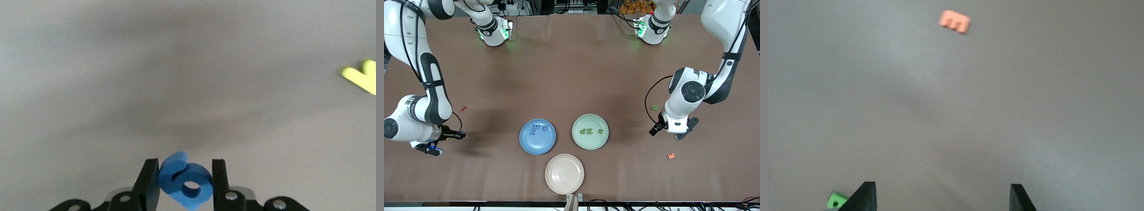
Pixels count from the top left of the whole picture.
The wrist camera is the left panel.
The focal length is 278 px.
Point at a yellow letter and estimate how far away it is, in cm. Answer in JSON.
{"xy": [371, 74], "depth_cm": 20.4}
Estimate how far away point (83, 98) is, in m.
0.226
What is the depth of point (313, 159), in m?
0.232
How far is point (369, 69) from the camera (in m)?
0.203
